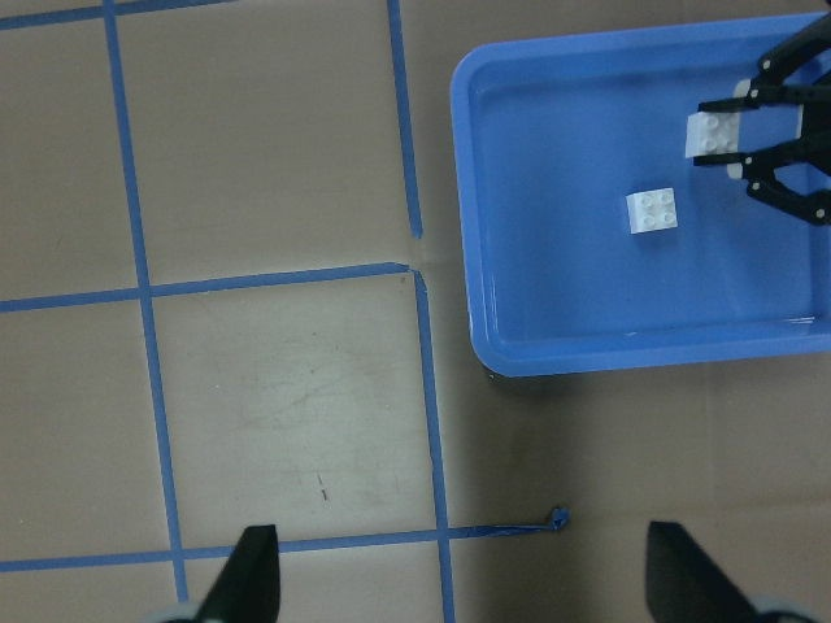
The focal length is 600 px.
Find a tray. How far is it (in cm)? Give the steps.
Position in the image: (569, 123)
Opposite edges: (631, 32), (660, 364)
Apparent size = sqrt((660 - 631)^2 + (364 - 32)^2) = 333 px
Actual size: about 26.2 cm
Depth = focal length * actual size / apparent size = 600 * 26.2 / 333 = 47.2 cm
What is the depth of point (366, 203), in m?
0.517
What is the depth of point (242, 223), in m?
0.521
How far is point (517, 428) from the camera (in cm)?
52.8
